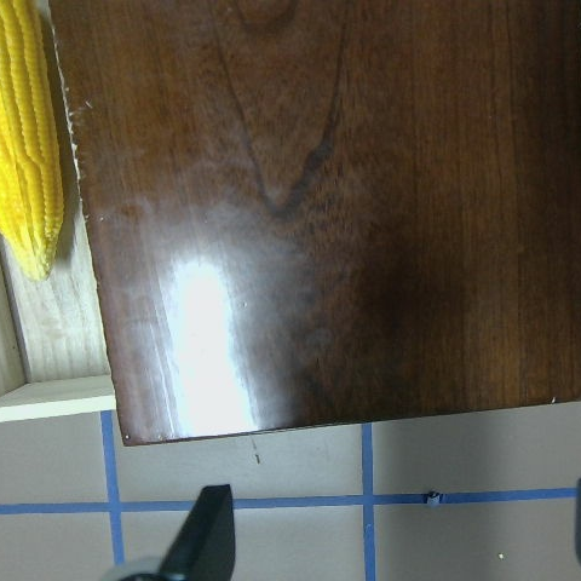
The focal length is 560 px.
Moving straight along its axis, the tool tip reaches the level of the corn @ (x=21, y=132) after 18.0 cm.
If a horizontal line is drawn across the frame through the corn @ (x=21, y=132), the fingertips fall below it.
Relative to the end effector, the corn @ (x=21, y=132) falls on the left.
